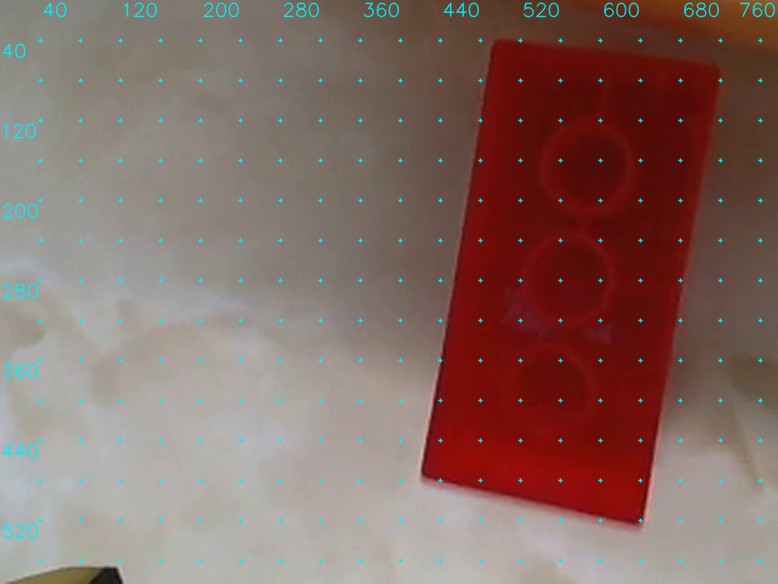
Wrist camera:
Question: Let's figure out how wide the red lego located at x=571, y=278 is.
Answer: Maybe 32 mm.

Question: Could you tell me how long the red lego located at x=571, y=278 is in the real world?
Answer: 64 mm.

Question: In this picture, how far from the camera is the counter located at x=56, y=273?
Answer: About 173 mm.

